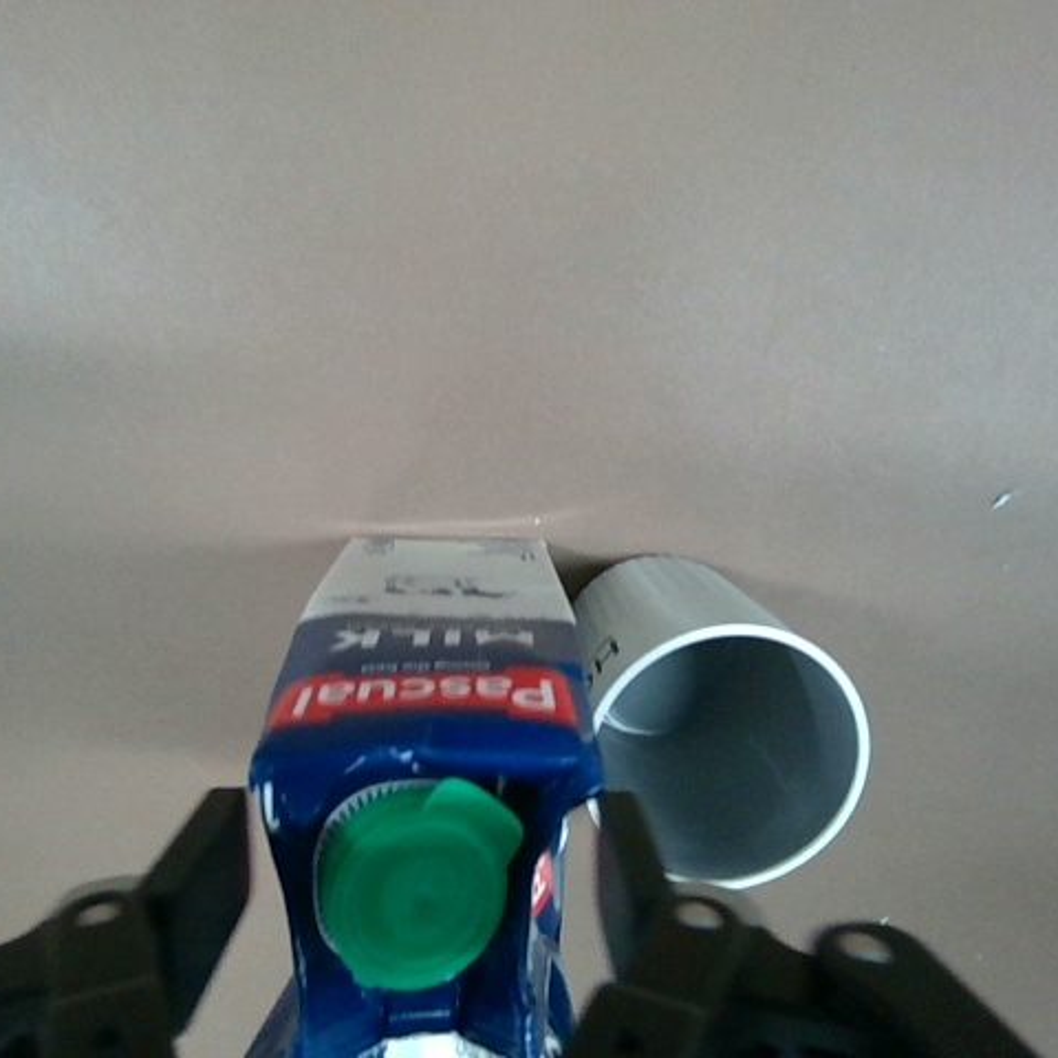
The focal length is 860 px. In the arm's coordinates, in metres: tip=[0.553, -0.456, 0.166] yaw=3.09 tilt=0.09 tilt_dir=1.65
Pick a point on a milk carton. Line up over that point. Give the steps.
Milk carton: pixel (422, 772)
Spot straight below the gripper: (420, 861)
Gap right in the picture ≈ 0.002 m
Gap up in the picture ≈ 0.024 m
Picture right, in the arm's axes = (cos(yaw), sin(yaw)) = (cos(3.09), sin(3.09)) = (-0.999, 0.052)
Picture up, in the arm's axes = (-sin(yaw), cos(yaw)) = (-0.052, -0.999)
Move = gap right × picture right + gap up × picture up = 0.002 × (-0.999, 0.052) + 0.024 × (-0.052, -0.999) = (-0.003, -0.024) m
Target = tip + move = (0.553, -0.456) + (-0.003, -0.024) = (0.550, -0.480) m
Distance to move = √((-0.003)² + (-0.024)²) = 0.024 m
Lined up to begin with (within 0.02 m)? 0.024 ≥ 0.02, so no
